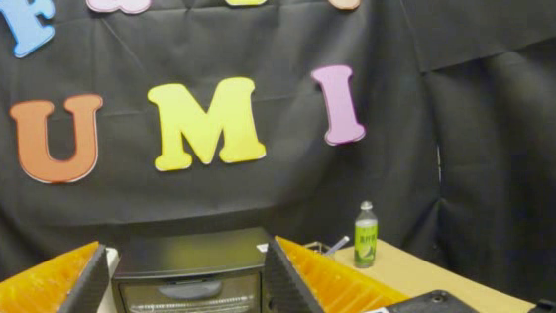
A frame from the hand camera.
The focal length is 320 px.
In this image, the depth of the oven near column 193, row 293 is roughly 51.8 centimeters.
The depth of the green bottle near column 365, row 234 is 80.4 centimeters.
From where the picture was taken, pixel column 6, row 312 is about 6.1 centimeters away.
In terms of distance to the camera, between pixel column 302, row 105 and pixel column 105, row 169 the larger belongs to pixel column 302, row 105.
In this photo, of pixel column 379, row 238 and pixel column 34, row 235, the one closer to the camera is pixel column 34, row 235.
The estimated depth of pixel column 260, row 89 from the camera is 105.1 centimeters.
